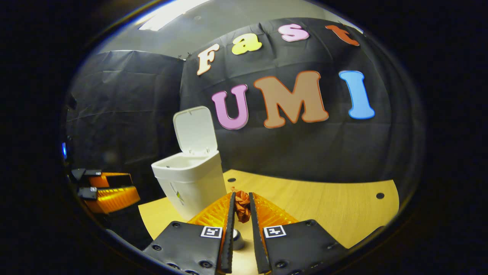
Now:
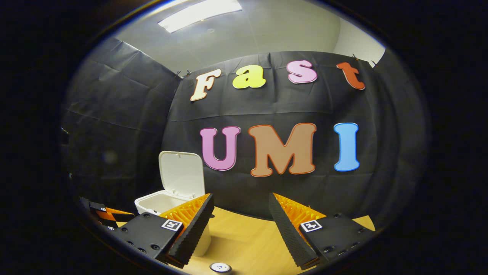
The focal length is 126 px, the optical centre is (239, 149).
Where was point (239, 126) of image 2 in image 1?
[245, 84]
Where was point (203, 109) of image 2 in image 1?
[210, 78]
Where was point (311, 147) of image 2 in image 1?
[318, 94]
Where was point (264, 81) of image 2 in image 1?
[260, 44]
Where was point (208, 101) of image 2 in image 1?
[213, 71]
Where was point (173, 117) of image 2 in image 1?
[185, 93]
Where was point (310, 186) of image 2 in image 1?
[326, 135]
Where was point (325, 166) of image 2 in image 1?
[338, 113]
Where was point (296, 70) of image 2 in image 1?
[288, 31]
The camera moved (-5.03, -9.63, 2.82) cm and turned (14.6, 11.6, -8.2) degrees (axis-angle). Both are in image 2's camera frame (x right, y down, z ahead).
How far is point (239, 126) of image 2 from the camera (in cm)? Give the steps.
In image 1: (245, 84)
Lens distortion: too large to triangulate
Estimated depth ~ 69.1 cm
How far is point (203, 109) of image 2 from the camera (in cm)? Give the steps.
In image 1: (210, 78)
Lens distortion: too large to triangulate
Estimated depth ~ 82.7 cm
